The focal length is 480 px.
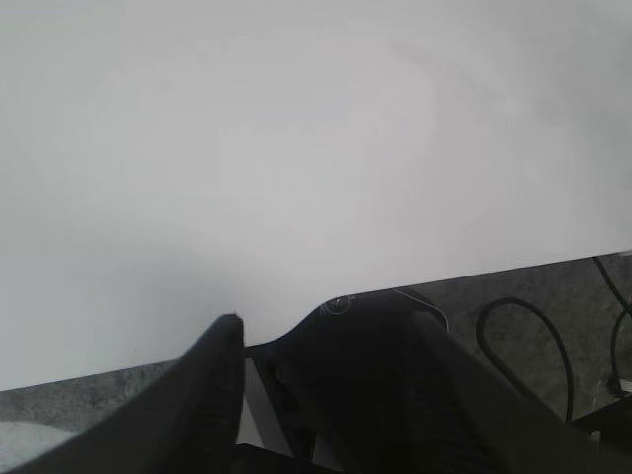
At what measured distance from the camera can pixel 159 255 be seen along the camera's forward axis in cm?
33.0

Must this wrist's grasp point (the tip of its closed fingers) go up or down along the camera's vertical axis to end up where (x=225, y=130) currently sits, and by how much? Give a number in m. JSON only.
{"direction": "up", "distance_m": 0.095}

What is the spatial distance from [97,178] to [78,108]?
0.046m

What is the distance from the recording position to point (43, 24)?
310 mm

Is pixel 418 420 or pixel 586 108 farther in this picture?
pixel 586 108

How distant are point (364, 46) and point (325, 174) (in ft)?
0.331

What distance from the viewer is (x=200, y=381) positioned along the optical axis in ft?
0.282

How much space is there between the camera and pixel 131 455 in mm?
64

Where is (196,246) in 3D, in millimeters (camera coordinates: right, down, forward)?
(-83, 18, 336)

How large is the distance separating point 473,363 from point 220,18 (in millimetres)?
312

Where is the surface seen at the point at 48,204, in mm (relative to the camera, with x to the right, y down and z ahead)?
(-170, -10, 312)

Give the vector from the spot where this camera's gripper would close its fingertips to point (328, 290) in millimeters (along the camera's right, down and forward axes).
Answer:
(7, 21, 242)

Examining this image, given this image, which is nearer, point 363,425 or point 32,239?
point 32,239

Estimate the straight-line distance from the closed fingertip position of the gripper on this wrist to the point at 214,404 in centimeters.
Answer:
3.7

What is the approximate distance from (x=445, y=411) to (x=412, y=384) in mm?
22

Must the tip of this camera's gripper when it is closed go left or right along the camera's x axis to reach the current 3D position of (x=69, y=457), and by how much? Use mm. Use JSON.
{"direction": "left", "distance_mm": 35}

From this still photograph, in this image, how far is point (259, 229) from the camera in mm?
348

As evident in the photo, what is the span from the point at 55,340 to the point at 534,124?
0.392 m

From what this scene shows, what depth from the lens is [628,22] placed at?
0.426 meters

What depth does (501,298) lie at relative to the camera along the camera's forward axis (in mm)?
1488

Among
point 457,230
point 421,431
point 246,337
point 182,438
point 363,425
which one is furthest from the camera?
point 363,425

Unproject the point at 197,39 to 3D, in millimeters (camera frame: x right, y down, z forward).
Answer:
(-81, -124, 335)

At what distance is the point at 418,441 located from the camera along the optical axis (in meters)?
0.109

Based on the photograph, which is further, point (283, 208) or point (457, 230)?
point (457, 230)

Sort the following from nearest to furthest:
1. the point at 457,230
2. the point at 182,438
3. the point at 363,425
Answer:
1. the point at 182,438
2. the point at 457,230
3. the point at 363,425

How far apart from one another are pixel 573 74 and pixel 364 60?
0.609 feet

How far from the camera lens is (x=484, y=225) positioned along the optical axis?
0.396 m
